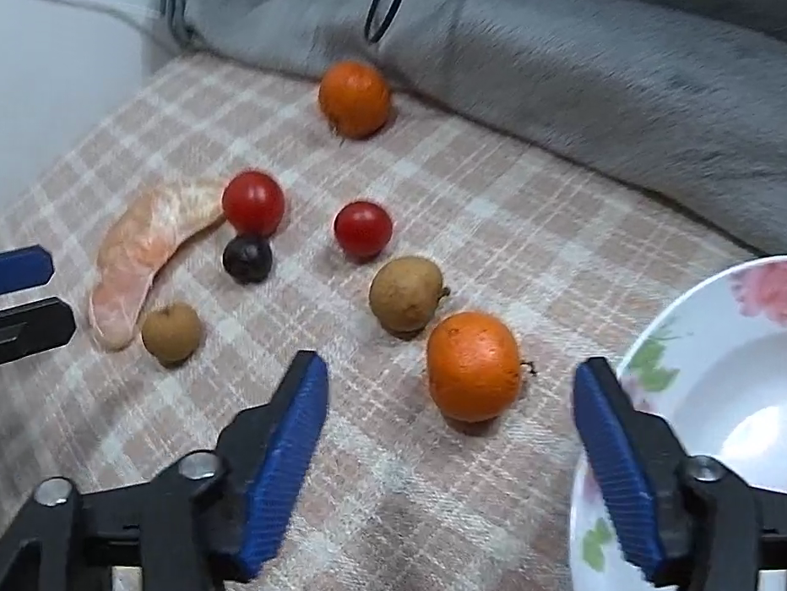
The folded grey blanket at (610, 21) or the floral plate: which one is farther away from the camera?
(1) the floral plate (2) the folded grey blanket
Answer:
2
Where along the depth axis is the small orange, counting from the camera?
(1) 9 inches (2) 14 inches (3) 6 inches
Answer:
3
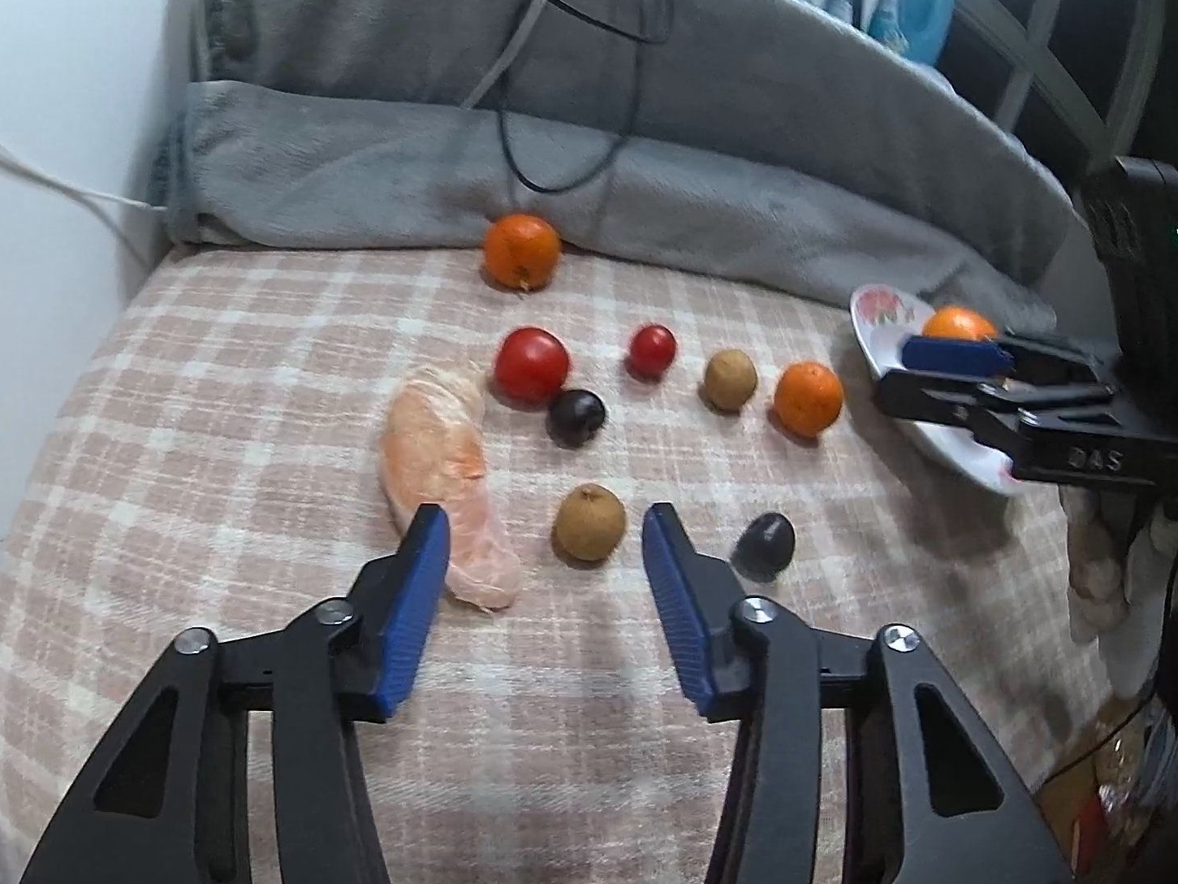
The dark plum or the brown longan: which one is farther away from the camera?
(1) the dark plum (2) the brown longan
Answer:
1
Where along the depth axis is the peeled pomelo segment, counting from the camera?
(1) 4 inches (2) 11 inches (3) 6 inches
Answer:
3
